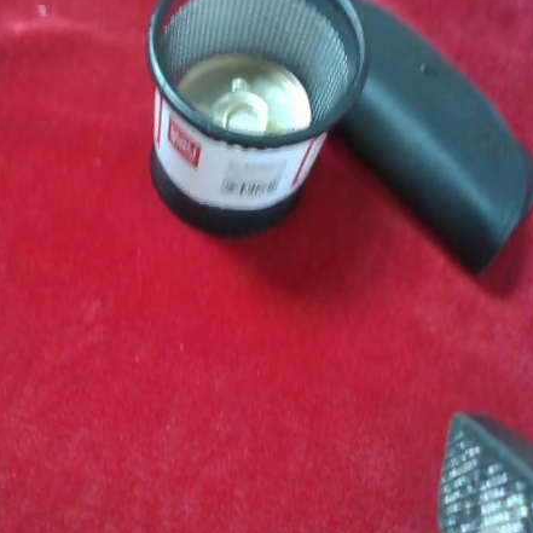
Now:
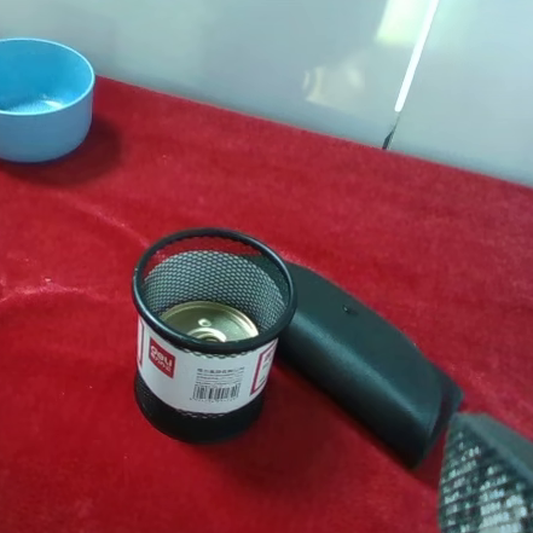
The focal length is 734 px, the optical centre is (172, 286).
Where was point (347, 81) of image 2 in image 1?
out of view
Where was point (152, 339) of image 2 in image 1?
[173, 120]
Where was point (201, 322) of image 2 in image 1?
[236, 83]
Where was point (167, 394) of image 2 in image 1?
[190, 185]
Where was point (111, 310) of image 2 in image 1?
[124, 57]
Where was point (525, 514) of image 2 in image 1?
on the gripper
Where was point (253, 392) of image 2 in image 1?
[294, 183]
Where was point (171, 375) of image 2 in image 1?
[195, 165]
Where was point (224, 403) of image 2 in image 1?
[258, 198]
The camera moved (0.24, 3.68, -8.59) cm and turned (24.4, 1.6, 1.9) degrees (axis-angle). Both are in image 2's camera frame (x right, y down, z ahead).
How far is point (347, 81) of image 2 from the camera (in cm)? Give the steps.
In image 1: out of view, so can't triangulate
Estimated depth ~ 65.1 cm
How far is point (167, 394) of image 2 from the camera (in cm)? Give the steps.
In image 1: (190, 185)
Lens distortion: small
With the camera's turn undone = (190, 185) rotated by (-24.4, -1.6, -1.9) degrees = (171, 504)
Parallax in y = 504 - 394 = 110 px
Pixels from centre = 504 - 286 = 218 px
Depth = (focal length * move down - pixels from centre * move ahead) / parallax = (734 * 3.68 - 218 * (-8.59)) / 110 = (2701.12 - (-1872.62)) / 110 = 4573.74 / 110 = 41.6 cm
